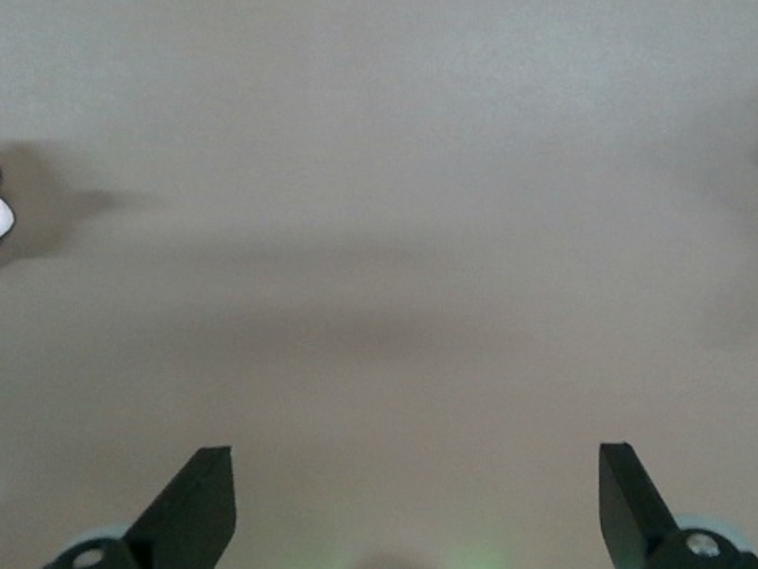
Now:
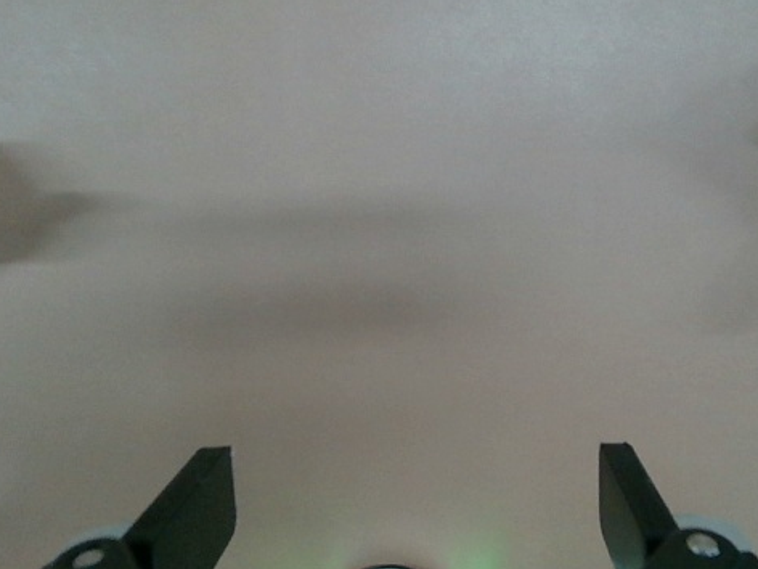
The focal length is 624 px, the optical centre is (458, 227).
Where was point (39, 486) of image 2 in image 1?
[48, 480]
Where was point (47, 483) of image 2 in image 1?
[56, 477]
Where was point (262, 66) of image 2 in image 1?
[288, 76]
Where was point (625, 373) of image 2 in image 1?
[628, 383]
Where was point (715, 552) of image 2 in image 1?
on the gripper
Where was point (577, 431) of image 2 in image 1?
[579, 441]
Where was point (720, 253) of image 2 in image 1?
[722, 268]
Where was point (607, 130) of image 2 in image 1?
[616, 147]
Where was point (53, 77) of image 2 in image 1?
[88, 80]
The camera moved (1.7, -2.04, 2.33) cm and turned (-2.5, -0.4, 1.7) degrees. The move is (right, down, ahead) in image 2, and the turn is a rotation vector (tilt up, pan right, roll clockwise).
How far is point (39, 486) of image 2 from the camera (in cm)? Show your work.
In image 1: (48, 480)
Lens distortion: small
With the camera's turn undone = (48, 480) rotated by (2.5, 0.4, -1.7) degrees = (68, 459)
Parallax in x = 68 - 39 = 29 px
Pixels from centre = 68 - 458 = -390 px
Depth = (focal length * move right - pixels from centre * move ahead) / parallax = (624 * 1.7 - (-390) * 2.33) / 29 = (1060.8 - (-908.7)) / 29 = 1969.5 / 29 = 67.9 cm
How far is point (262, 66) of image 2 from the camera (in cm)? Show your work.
In image 1: (288, 76)
Lens distortion: small
With the camera's turn undone = (288, 76) rotated by (2.5, 0.4, -1.7) degrees = (286, 52)
Parallax in x = 286 - 262 = 24 px
Pixels from centre = 286 - 458 = -172 px
Depth = (focal length * move right - pixels from centre * move ahead) / parallax = (624 * 1.7 - (-172) * 2.33) / 24 = (1060.8 - (-400.76)) / 24 = 1461.56 / 24 = 60.9 cm
